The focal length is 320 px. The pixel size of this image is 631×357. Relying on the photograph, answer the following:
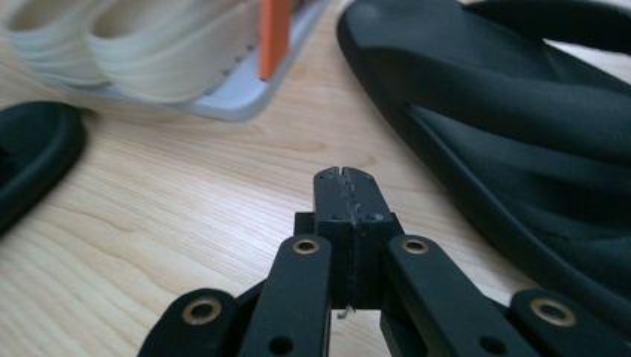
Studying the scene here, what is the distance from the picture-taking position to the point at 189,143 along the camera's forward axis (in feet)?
0.743

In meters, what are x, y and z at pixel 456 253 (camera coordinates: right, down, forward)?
(0.069, 0.037, 0.156)

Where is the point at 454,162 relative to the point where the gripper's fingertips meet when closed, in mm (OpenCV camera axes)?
(59, -14, 45)

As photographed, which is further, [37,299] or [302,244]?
[37,299]

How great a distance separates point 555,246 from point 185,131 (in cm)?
22.6

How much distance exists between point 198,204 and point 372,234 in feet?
0.481

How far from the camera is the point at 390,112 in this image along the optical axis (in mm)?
189

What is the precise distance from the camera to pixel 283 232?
17.7 cm

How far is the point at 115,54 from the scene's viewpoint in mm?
198

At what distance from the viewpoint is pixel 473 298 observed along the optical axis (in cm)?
5.6

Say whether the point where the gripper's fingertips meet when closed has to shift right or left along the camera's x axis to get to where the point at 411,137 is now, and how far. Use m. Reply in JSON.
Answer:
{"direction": "right", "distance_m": 0.044}

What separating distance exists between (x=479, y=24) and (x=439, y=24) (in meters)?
0.027

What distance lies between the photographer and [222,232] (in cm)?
18.4

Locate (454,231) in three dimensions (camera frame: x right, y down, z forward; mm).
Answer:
(70, 27, 162)

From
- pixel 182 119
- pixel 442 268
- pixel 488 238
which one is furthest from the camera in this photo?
pixel 182 119

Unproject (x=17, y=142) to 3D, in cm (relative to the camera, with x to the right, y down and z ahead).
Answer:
(-21.5, -2.6, 23.2)

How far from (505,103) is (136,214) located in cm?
20.9

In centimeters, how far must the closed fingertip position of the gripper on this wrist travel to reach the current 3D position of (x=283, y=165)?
9.5

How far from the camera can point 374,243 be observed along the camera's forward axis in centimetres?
7.8

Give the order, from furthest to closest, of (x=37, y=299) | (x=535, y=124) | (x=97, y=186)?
(x=97, y=186)
(x=37, y=299)
(x=535, y=124)

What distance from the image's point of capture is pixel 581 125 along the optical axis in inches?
4.72

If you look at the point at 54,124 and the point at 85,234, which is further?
the point at 54,124

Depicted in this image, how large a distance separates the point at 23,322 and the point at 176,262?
0.284ft

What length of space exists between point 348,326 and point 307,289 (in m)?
0.099

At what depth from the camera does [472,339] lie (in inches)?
1.87

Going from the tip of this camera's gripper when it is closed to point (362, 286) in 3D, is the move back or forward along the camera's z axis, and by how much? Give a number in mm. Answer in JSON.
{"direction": "back", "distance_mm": 33}

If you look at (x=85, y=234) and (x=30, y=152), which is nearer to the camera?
(x=85, y=234)
